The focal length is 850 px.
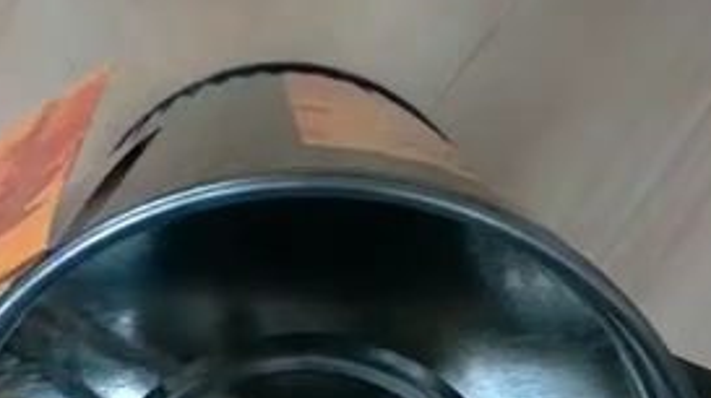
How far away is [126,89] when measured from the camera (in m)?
0.151

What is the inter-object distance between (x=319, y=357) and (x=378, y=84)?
0.086 meters

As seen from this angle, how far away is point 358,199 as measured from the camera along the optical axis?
0.074 m

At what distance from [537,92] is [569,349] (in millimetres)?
86

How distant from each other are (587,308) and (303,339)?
0.026 meters

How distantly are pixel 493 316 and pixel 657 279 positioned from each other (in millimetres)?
102

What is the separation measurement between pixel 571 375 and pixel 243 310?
0.031m

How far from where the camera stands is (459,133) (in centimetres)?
15.9

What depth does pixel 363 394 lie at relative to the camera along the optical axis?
7.8 centimetres

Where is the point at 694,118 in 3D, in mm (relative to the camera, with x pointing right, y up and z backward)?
(59, 14, -164)

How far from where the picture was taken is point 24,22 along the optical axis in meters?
0.146

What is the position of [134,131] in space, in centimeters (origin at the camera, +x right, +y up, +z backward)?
(-4.0, 1.2, -14.7)

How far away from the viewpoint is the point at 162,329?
0.074m

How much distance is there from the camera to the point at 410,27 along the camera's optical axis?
15.4 centimetres

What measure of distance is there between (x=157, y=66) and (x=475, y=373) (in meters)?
0.093

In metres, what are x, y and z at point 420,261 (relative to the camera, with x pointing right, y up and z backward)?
(0.005, -0.006, -0.077)

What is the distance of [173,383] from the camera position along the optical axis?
7.5cm

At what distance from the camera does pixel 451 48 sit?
0.156 metres
